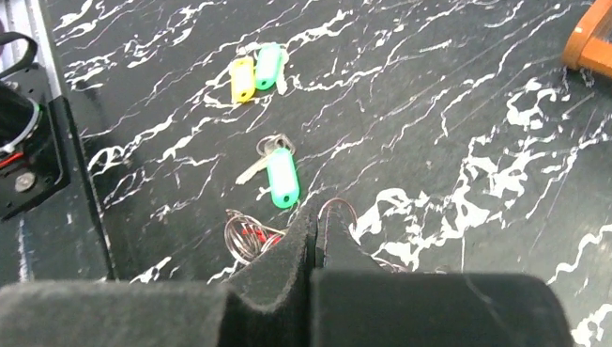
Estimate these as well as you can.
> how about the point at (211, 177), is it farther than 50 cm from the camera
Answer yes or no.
No
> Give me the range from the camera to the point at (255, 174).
32.7 cm
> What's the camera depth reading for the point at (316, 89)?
34.7 cm
